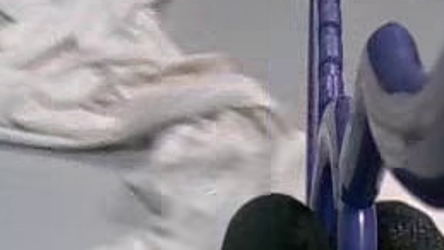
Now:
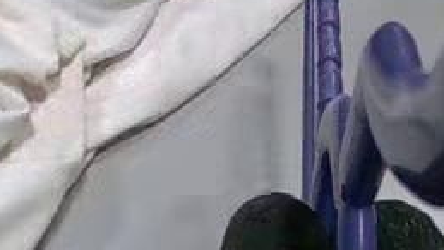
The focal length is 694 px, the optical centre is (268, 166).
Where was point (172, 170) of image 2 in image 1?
out of view
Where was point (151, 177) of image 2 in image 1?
out of view
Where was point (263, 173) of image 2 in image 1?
out of view
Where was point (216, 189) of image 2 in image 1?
out of view
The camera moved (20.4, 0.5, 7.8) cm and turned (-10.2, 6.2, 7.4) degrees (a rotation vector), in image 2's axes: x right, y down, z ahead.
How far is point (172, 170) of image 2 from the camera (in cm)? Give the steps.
Same point in image 1: out of view, so can't triangulate
Estimated depth ≈ 27.7 cm
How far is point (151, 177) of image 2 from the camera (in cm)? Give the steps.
Same point in image 1: out of view, so can't triangulate
Estimated depth ≈ 27.3 cm
